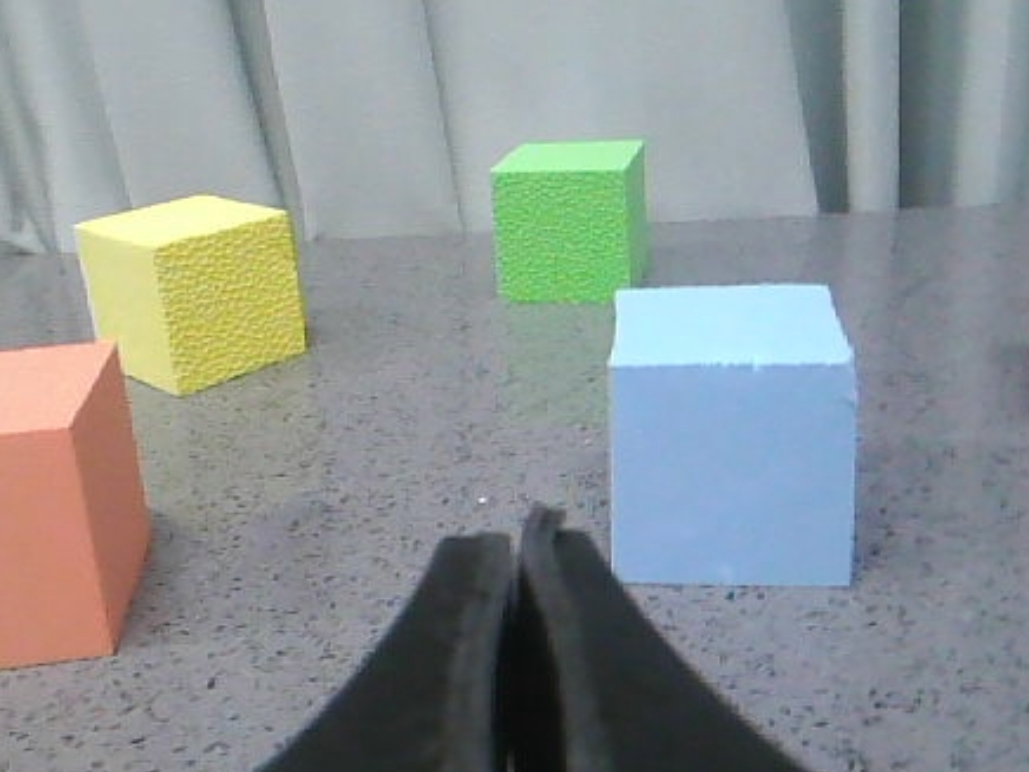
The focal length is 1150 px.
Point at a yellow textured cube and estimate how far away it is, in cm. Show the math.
Location: (192, 279)
Edge pixels: (95, 316), (295, 271)
Apparent size = √((295 - 95)² + (316 - 271)²) = 205 px
Physical size ≈ 8.2 cm
Depth = focal length × physical size / apparent size = 1150 × 8.2 / 205 = 46.0 cm
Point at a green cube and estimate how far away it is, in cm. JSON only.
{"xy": [569, 201], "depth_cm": 50.2}
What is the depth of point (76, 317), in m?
0.553
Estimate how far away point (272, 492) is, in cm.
36.4
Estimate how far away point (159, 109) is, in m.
0.636
